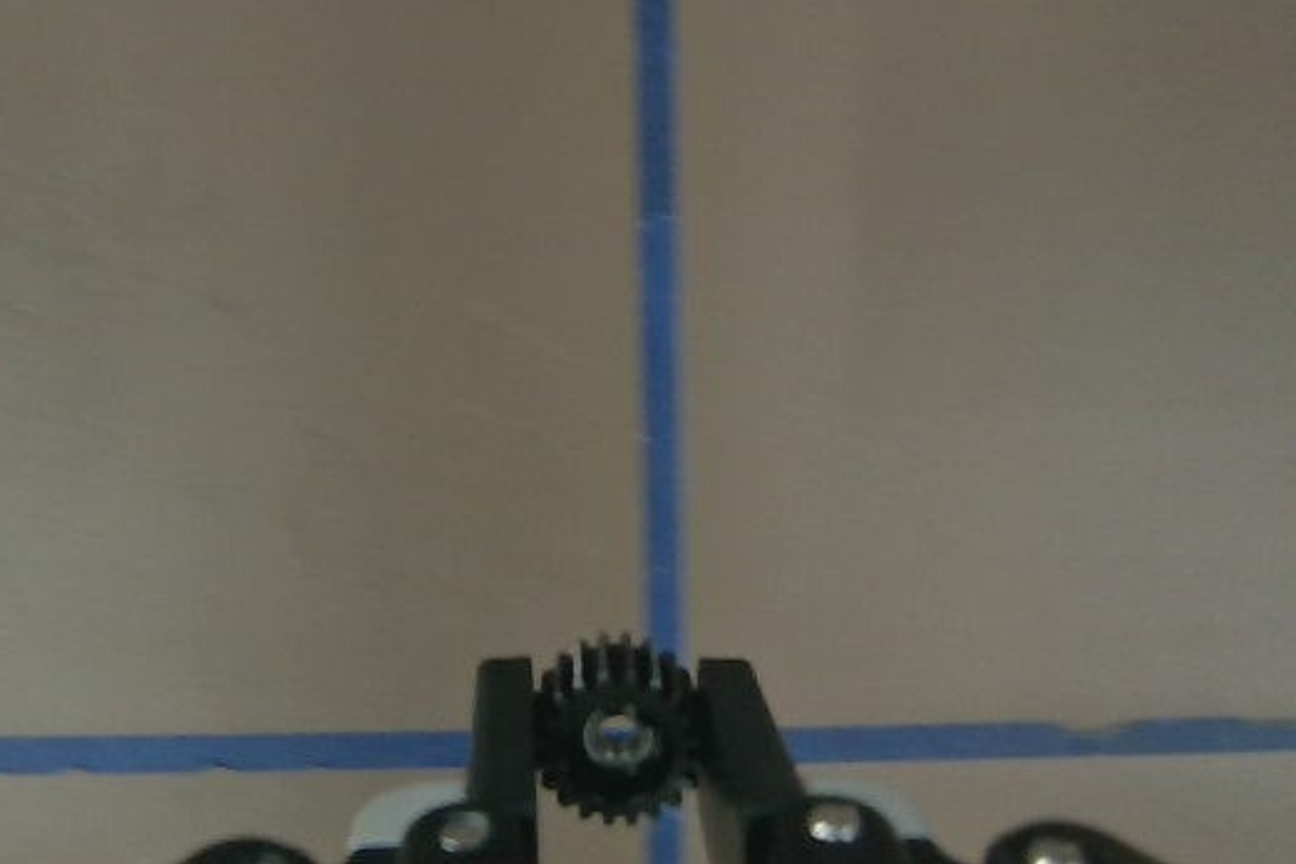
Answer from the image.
(1) the small black toothed bearing gear broader than 3 cm
Solution: No
(2) camera to the small black toothed bearing gear distance pls
Solution: 14.0 cm
